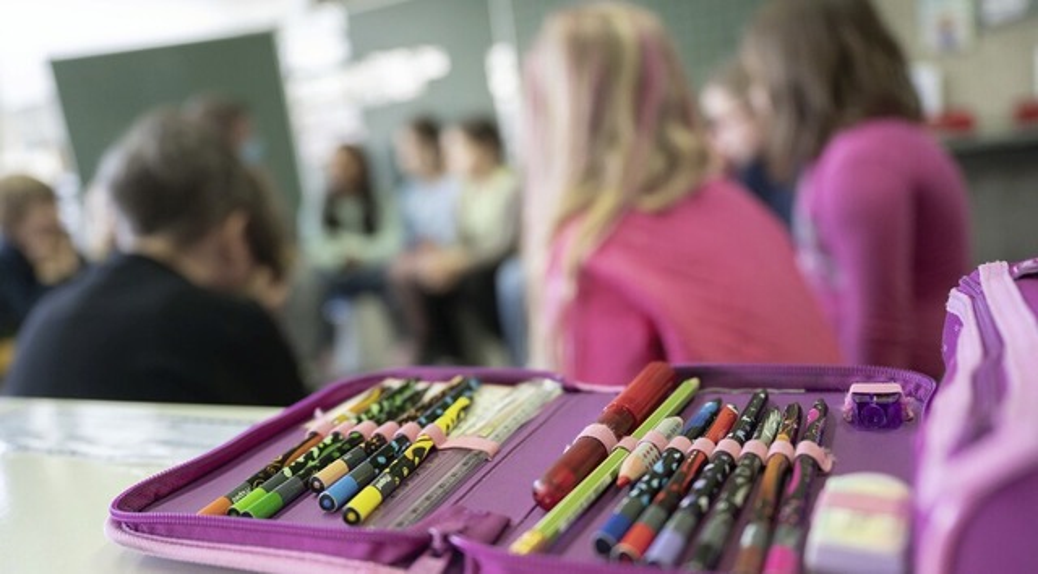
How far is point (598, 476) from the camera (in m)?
0.445
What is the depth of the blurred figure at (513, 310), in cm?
301.8
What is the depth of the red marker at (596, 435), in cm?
52.3
